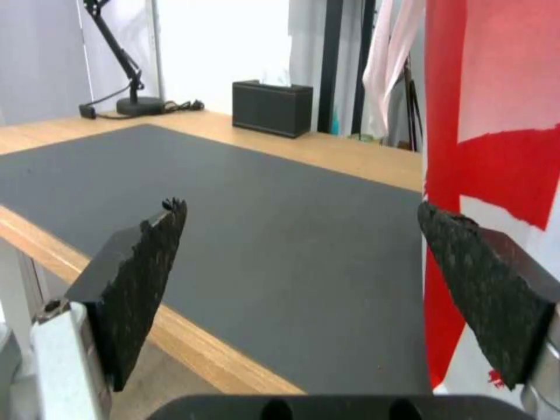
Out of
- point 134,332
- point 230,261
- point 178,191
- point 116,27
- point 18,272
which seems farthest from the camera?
point 116,27

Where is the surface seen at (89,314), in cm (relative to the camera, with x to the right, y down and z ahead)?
(-4.9, 2.0, 7.2)

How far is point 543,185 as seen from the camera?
0.431ft

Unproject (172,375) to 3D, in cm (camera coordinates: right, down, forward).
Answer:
(-41.7, 47.3, 107.9)

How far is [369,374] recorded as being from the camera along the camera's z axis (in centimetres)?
22.0

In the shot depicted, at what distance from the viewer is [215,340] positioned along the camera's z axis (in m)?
0.244

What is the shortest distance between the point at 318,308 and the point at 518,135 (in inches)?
7.36

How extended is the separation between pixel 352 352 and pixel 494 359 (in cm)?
16.0

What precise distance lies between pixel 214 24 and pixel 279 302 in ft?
2.791

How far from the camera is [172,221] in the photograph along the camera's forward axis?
0.116 meters

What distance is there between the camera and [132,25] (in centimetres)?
99.4

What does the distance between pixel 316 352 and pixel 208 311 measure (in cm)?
10.4

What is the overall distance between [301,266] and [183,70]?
893 mm

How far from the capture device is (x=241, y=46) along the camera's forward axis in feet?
2.935

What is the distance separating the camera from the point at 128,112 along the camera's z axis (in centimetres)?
84.6

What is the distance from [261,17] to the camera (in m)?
0.843

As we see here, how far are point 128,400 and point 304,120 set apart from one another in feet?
3.095

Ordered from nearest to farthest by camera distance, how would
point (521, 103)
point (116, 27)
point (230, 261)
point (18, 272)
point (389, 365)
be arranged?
1. point (521, 103)
2. point (389, 365)
3. point (230, 261)
4. point (18, 272)
5. point (116, 27)

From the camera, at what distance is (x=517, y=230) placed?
5.56 inches

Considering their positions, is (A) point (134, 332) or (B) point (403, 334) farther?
(B) point (403, 334)

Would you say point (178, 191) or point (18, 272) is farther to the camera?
point (18, 272)

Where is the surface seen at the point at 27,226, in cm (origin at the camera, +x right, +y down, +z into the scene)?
(-32.8, 1.5, 36.3)

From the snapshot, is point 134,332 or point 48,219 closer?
point 134,332
